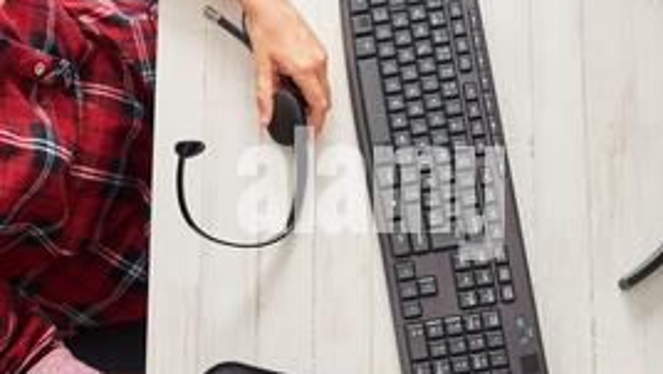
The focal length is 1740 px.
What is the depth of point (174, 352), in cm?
177.5
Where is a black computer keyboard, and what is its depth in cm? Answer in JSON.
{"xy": [441, 189], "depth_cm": 180.4}
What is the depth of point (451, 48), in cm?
183.5
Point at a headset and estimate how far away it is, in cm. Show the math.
Position in the image: (278, 132)
Edge pixels: (243, 18), (246, 246)
Apparent span = sqrt((246 - 243)^2 + (246 - 18)^2) = 228 px
Physical span ≈ 23.5 cm
Distance from the camera = focal length * physical span / apparent span = 1740 * 23.5 / 228 = 179.3 cm
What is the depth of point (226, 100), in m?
1.824
